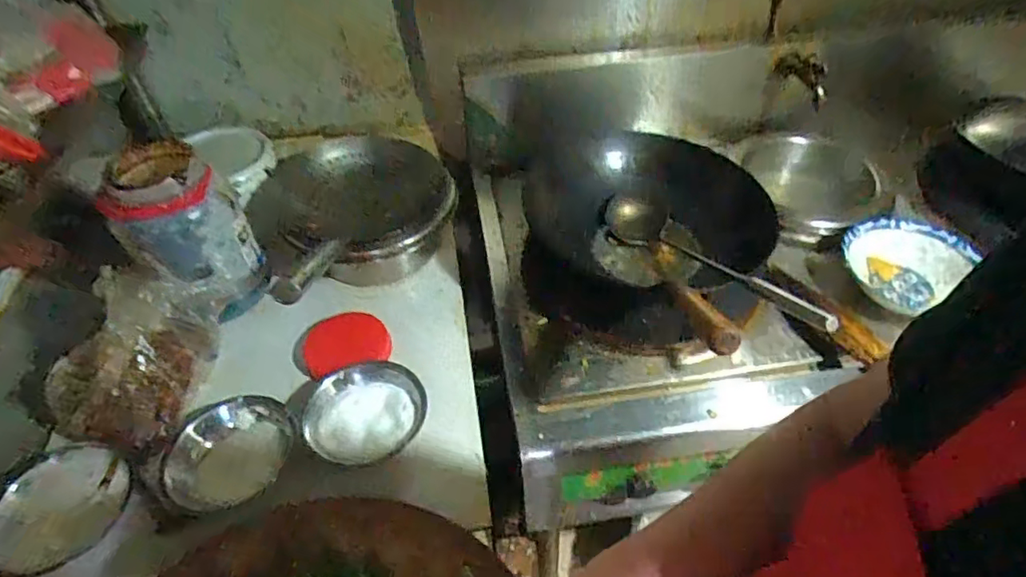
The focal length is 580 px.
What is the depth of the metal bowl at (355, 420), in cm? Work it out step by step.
Opposite edges: (299, 415), (426, 415)
True size: about 17.4 cm
Size in pixels = 426 - 299 = 127 px
Depth = focal length * true size / size in pixels = 580 * 17.4 / 127 = 79.5 cm
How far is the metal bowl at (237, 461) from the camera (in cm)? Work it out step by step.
Opposite edges: (163, 456), (288, 456)
True size: about 16.3 cm
Size in pixels = 288 - 163 = 125 px
Depth = focal length * true size / size in pixels = 580 * 16.3 / 125 = 75.6 cm
